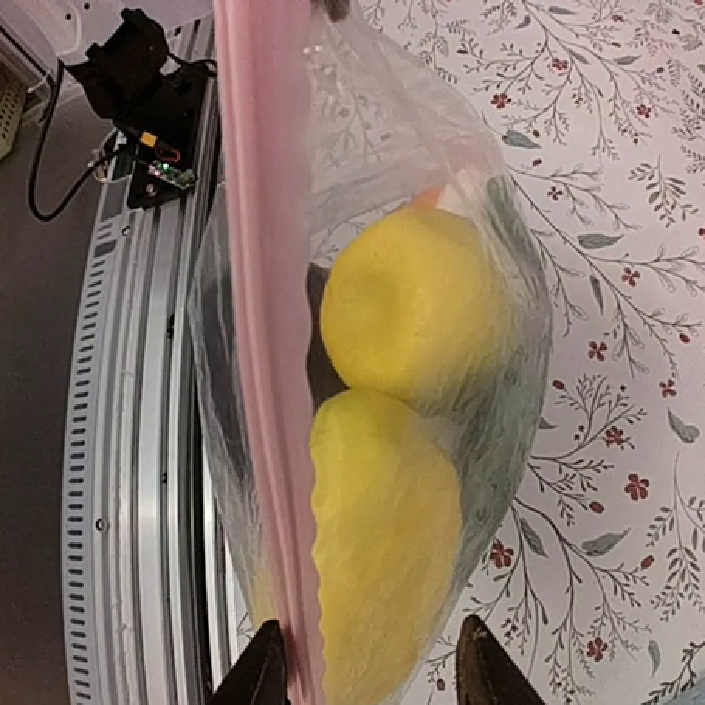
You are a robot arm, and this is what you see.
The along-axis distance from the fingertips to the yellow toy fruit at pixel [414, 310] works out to 93 mm.
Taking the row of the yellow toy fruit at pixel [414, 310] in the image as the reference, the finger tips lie below it.
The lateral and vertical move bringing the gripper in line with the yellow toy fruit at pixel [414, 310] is 15 mm right and 35 mm up.
